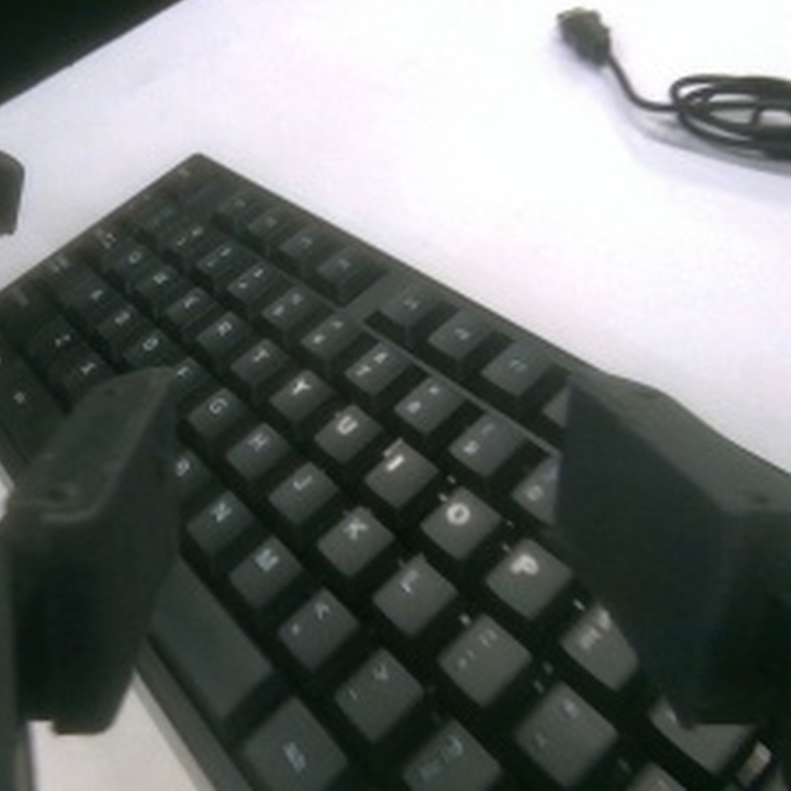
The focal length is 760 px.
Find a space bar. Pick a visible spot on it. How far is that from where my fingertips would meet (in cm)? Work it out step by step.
Where the fingertips would meet: at (359, 415), depth: about 11.2 cm
Space bar: at (225, 677), depth: about 16.0 cm
Forward = object depth - fingertip depth = 16.0 - 11.2 = 4.8 cm
Right of the fingertips: about -2.4 cm
Down from the fingertips: about 5.8 cm
Straight-line distance = sqrt(forward^2 + right^2 + down^2) = sqrt(4.8^2 + (-2.4)^2 + 5.8^2) = 7.9 cm
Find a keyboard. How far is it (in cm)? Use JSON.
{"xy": [390, 652], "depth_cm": 15.9}
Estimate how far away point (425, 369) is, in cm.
20.3
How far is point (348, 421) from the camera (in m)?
0.193
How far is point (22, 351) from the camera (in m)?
0.254
